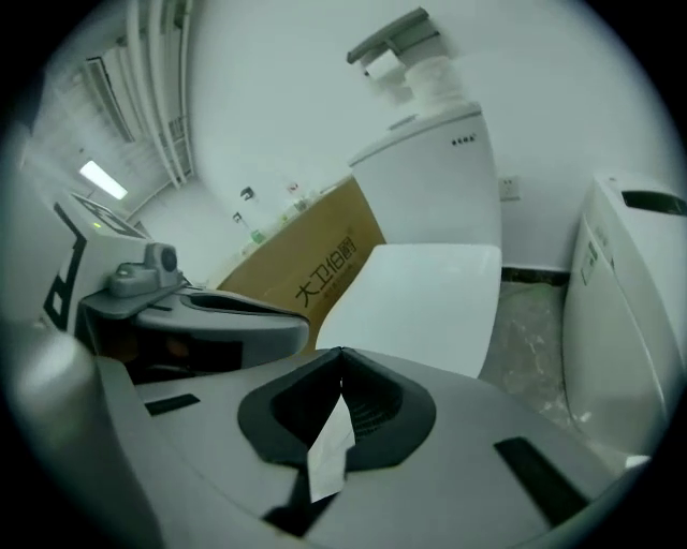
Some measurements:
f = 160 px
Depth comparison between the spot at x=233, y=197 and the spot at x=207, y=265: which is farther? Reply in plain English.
The spot at x=207, y=265, by depth.
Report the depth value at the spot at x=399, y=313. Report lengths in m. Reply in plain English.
The spot at x=399, y=313 sits about 0.325 m away.
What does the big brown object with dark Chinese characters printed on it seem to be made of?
It seems to be made of cardboard.
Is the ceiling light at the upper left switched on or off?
Switched on
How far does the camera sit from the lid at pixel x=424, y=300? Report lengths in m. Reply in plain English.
It's about 0.310 m away.
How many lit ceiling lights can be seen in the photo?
One
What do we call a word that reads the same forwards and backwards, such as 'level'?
A palindrome
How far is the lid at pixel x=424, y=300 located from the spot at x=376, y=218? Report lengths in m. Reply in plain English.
My estimate is 0.308 m.
